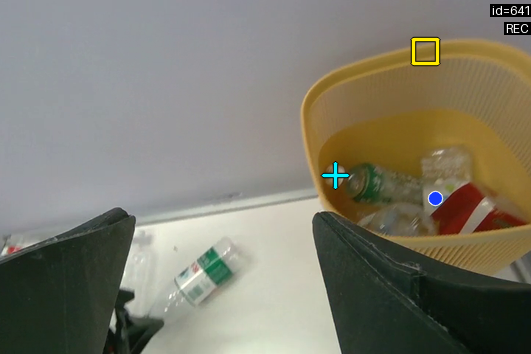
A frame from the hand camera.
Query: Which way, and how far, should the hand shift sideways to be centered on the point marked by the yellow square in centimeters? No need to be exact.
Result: right 25
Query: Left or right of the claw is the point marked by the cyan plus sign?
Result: right
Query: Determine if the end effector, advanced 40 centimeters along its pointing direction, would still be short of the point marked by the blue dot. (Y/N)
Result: N
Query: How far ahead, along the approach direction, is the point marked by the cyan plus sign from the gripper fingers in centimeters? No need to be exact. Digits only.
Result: 23
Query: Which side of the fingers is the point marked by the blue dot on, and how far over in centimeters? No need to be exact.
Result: right 30
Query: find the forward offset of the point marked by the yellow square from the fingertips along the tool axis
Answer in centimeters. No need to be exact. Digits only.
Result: 29
